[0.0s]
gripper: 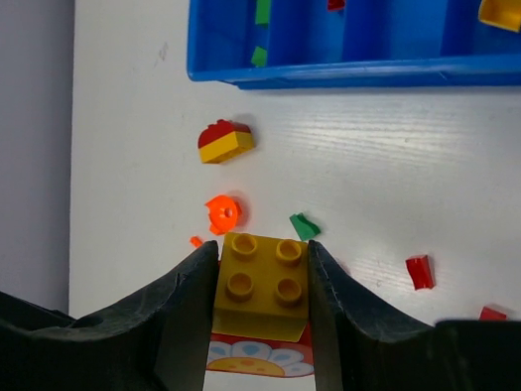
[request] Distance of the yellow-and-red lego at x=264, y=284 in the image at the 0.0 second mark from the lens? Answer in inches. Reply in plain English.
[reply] 5.0in, roughly.
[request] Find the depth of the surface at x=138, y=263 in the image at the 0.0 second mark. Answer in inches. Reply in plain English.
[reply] 25.1in.
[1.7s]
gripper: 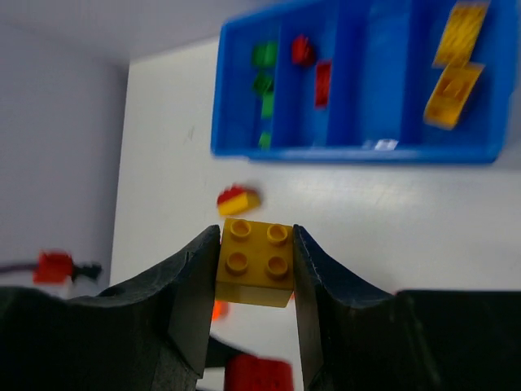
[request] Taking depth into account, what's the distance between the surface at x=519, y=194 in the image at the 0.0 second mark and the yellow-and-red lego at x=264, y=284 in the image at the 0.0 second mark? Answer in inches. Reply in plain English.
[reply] They're about 11.4in apart.
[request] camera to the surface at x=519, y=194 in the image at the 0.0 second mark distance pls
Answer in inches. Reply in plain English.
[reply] Looks like 12.5in.
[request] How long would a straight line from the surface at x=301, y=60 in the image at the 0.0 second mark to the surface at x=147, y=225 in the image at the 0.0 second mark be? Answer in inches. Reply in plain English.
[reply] roughly 13.8in
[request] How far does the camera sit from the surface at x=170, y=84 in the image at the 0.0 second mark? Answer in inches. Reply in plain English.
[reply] The camera is 22.4in from the surface at x=170, y=84 in the image at the 0.0 second mark.
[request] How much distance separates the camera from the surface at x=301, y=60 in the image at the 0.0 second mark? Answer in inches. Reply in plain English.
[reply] Somewhere near 16.9in.
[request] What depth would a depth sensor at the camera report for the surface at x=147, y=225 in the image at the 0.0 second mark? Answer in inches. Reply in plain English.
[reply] About 24.3in from the camera.
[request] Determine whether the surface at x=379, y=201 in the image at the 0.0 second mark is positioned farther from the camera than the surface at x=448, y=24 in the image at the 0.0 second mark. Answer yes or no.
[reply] yes
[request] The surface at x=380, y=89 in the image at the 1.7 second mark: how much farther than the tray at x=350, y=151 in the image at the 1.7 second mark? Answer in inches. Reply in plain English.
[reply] Just about 2.6in.
